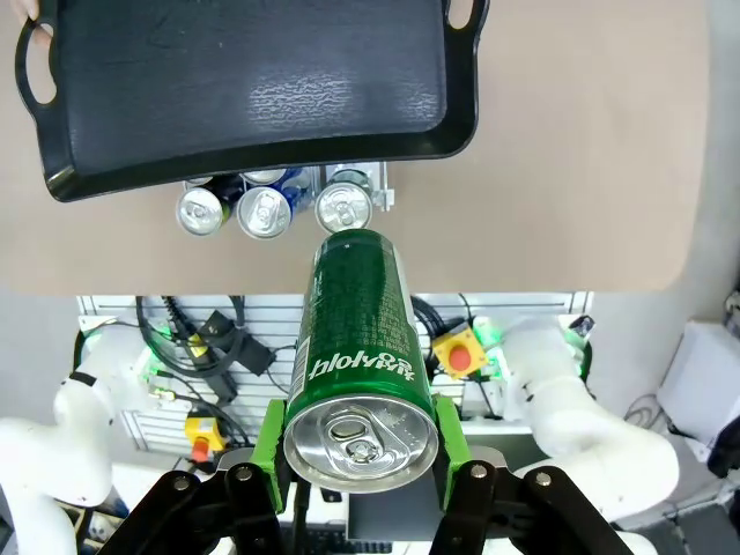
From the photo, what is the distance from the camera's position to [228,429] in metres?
0.86

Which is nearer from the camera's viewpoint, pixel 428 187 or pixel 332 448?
pixel 332 448

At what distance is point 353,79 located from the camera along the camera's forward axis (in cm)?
30.3

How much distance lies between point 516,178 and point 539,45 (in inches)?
6.84

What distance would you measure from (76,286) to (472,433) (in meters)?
0.78

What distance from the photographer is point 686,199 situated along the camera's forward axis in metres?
0.50

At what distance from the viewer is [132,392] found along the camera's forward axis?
0.71m

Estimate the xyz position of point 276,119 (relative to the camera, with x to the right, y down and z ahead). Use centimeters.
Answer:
(-7.7, -13.7, 31.8)

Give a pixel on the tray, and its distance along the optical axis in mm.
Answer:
(232, 81), 303 mm

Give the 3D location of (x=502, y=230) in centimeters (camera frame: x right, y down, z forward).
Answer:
(17.1, -7.6, 53.0)

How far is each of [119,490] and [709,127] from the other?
7.979 feet

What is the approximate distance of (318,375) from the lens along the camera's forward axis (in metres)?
0.12

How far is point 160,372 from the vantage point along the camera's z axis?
76.6cm

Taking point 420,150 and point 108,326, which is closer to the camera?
point 420,150

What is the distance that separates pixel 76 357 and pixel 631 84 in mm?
1096

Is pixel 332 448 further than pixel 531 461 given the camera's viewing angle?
No

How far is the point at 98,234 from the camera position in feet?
1.76

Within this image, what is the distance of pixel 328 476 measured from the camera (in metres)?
0.12
